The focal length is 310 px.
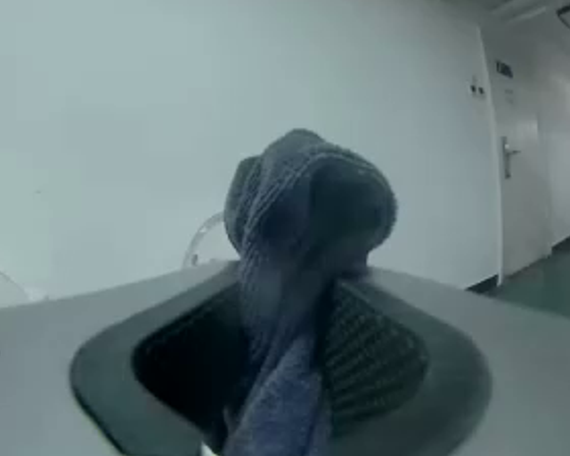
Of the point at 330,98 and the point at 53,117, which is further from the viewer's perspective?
the point at 330,98

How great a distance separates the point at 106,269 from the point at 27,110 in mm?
642

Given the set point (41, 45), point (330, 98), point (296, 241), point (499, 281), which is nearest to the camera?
point (296, 241)

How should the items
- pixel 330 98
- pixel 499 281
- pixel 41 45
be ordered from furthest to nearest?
1. pixel 499 281
2. pixel 330 98
3. pixel 41 45

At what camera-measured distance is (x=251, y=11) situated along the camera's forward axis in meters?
1.13

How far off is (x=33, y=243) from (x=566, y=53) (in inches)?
198.90

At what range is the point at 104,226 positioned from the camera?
104.9 cm

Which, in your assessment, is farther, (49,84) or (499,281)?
(499,281)

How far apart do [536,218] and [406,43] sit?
82.11 inches

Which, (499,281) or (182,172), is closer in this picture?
(182,172)

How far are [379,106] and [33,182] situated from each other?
1.60 meters

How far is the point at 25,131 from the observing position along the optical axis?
0.87m

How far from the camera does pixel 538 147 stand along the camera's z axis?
94.61 inches

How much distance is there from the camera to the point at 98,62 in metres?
0.93

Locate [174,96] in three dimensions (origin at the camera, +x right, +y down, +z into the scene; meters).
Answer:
(-0.438, -0.484, 1.069)

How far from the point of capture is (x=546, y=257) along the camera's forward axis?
8.539 ft

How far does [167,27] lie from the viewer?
1003 mm

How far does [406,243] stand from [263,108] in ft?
3.47

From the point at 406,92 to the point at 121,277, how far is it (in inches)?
66.11

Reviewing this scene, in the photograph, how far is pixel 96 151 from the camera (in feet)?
3.25

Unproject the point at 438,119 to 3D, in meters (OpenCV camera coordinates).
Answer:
(0.973, -0.622, 1.720)

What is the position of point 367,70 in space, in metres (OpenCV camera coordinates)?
(0.452, -0.809, 1.444)

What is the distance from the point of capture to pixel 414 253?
1.72 m
